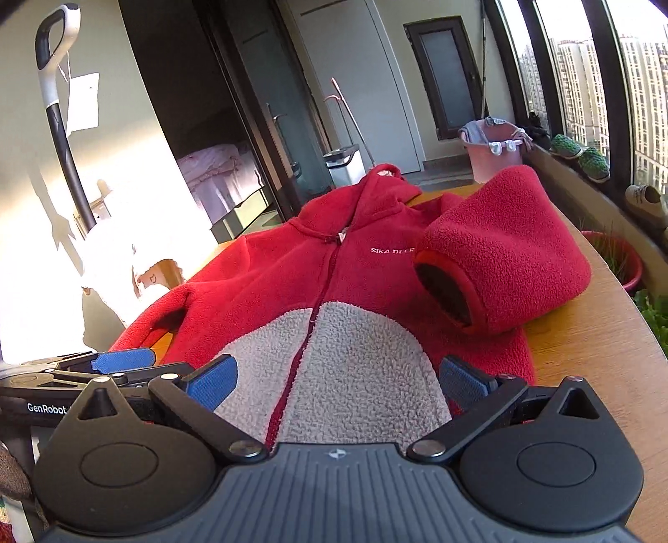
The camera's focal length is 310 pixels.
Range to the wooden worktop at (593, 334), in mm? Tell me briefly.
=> The distance from the camera to the wooden worktop at (593, 334) is 177 millimetres.
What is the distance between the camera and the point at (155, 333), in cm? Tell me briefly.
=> Looking through the camera, the point at (155, 333) is about 37.6 centimetres away.
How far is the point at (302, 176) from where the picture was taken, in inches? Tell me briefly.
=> In this image, the depth of the point at (302, 176) is roughly 85.5 inches.
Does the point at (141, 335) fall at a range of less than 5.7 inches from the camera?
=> no
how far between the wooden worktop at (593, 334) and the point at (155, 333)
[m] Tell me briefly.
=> The Euclidean distance from the wooden worktop at (593, 334) to the point at (155, 333) measures 0.494 metres.
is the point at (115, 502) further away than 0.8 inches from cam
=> yes
